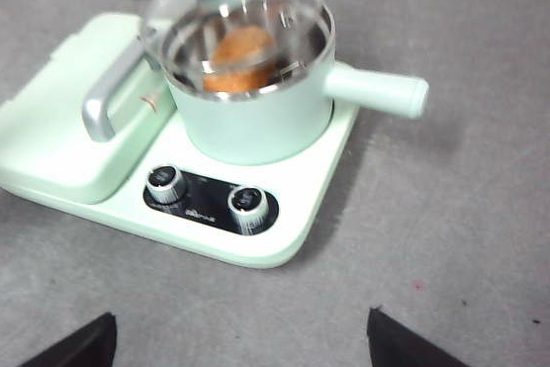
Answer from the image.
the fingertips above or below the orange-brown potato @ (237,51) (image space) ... below
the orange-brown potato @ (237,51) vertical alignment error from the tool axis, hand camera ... 0.067 m up
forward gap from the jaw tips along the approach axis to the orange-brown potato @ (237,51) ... 0.309 m
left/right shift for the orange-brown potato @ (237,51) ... 0.003 m to the left
